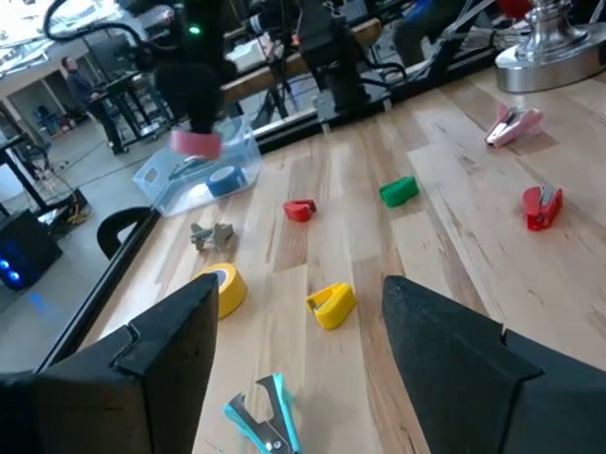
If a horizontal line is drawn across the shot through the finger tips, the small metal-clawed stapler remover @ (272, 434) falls below it.
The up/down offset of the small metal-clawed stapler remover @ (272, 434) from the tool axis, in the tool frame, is 6 inches down.
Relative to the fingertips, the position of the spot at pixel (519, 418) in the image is lower.
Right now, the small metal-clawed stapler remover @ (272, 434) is 7 inches from the gripper tips.
